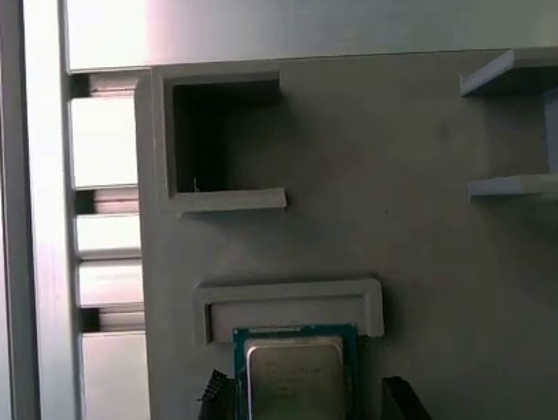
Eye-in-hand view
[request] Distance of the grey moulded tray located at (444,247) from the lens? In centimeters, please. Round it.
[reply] Close to 18cm.
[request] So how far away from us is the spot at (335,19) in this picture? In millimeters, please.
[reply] Maybe 182mm.
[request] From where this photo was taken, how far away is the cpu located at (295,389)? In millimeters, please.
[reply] 165mm from the camera.
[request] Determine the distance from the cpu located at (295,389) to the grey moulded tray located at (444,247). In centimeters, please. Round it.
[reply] They're about 7cm apart.
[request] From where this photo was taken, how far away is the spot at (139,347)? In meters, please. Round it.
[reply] Estimated at 0.19m.
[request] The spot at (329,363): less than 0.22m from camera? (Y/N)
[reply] Y
